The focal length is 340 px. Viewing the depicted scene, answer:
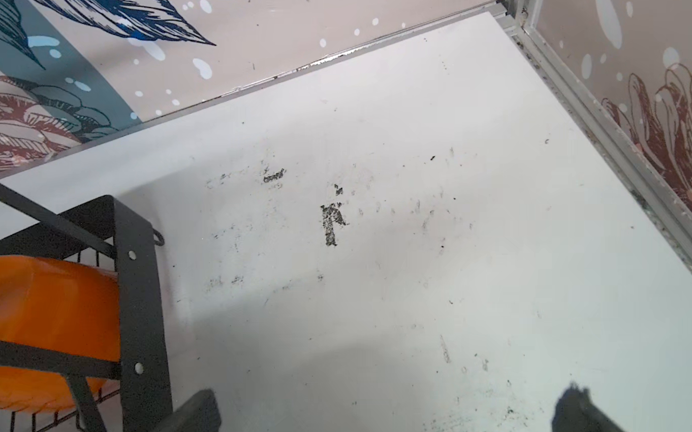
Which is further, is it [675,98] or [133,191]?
[133,191]

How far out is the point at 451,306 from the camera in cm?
29.4

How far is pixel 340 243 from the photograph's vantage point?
0.35 meters

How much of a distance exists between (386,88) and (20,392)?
41.5 centimetres

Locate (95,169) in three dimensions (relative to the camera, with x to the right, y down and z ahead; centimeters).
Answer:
(-30.8, -5.5, 46.9)

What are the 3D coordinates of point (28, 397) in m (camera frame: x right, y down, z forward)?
(-0.226, 0.122, 0.279)

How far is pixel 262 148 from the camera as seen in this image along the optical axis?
425 mm

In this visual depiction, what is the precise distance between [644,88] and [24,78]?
0.71m

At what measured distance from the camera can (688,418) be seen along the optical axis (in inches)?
8.65

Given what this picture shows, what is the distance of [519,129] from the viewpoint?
358mm

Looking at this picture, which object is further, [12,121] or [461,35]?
[12,121]

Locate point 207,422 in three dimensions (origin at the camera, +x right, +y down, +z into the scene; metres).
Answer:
(-0.035, 0.050, 0.095)

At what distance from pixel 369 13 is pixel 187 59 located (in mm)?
248

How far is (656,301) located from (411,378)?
0.21 m

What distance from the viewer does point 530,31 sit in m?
0.48

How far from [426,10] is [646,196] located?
36.0cm

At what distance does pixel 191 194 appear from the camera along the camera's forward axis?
0.42 metres

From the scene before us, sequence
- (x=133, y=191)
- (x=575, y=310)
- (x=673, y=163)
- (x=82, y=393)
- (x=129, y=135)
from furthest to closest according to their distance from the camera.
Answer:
1. (x=129, y=135)
2. (x=133, y=191)
3. (x=673, y=163)
4. (x=575, y=310)
5. (x=82, y=393)

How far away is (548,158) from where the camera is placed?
33.4cm

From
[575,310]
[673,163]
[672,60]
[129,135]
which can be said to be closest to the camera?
[575,310]

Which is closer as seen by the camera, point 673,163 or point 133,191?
point 673,163

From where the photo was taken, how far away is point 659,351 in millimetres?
241

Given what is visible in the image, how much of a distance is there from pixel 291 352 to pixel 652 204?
371 mm
